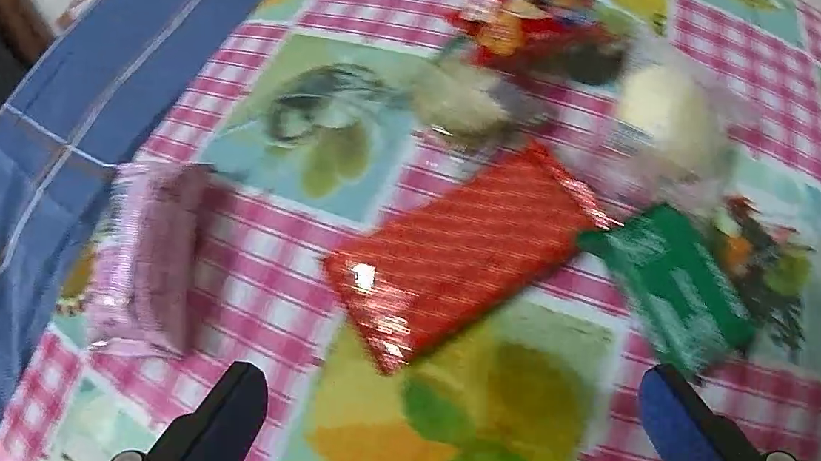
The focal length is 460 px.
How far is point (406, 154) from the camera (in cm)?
22.7
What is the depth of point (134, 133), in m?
0.245
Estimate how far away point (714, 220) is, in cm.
20.6
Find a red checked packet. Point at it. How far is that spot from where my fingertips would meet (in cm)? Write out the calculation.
Where the fingertips would meet: at (449, 357), depth ≈ 13.1 cm
Red checked packet: at (413, 280), depth ≈ 18.5 cm
Forward = object depth − fingertip depth = 18.5 − 13.1 = 5.4 cm
Right of the fingertips ≈ -1.5 cm
Down from the fingertips ≈ -1.8 cm
Straight-line distance = √(forward² + right² + down²) = √(5.4² + (-1.5)² + (-1.8)²) = 5.9 cm
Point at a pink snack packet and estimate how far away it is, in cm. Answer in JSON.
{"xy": [141, 273], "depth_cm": 16.7}
